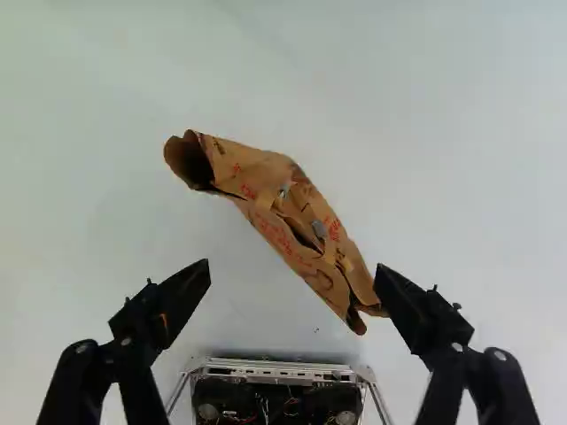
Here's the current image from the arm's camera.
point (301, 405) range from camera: 58.8 cm.
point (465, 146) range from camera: 55.8 cm.
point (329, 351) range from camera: 68.5 cm.
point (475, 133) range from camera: 55.1 cm.
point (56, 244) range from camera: 62.5 cm.
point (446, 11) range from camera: 49.9 cm.
